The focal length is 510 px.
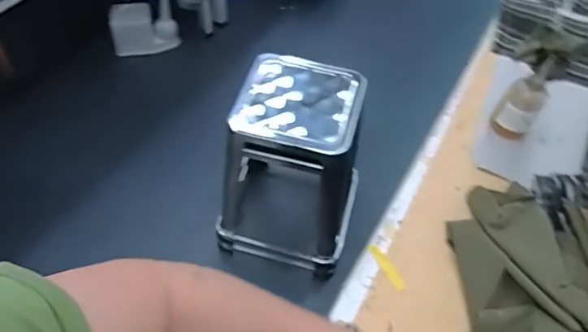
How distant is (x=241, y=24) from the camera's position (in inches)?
88.56

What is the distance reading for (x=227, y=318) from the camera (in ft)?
1.208

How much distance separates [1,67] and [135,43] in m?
0.692

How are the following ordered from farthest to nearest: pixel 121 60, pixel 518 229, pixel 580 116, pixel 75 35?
pixel 121 60, pixel 75 35, pixel 580 116, pixel 518 229

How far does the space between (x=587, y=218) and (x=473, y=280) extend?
0.589 ft

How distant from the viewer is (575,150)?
868 millimetres

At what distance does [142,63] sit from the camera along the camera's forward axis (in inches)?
81.11

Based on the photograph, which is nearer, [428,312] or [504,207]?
[428,312]

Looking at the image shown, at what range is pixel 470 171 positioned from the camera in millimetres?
825

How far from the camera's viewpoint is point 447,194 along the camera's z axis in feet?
2.585

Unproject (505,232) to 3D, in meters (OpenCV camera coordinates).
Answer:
(0.305, 0.096, 0.732)

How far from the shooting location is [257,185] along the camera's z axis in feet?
5.733

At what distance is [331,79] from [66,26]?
2.809ft

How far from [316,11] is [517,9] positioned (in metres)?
1.705

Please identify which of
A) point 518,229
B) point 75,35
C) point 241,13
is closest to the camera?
point 518,229

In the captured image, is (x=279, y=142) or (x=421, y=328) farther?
(x=279, y=142)

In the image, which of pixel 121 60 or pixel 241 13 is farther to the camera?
pixel 241 13

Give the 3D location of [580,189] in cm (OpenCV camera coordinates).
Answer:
(41.6, 3.4, 73.7)

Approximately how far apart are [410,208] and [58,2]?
1.211 meters

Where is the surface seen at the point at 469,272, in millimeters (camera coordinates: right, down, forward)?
(242, 146, 698)

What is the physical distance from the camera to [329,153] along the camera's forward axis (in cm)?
114.4

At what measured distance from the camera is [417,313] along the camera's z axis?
671mm

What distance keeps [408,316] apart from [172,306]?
1.319 feet
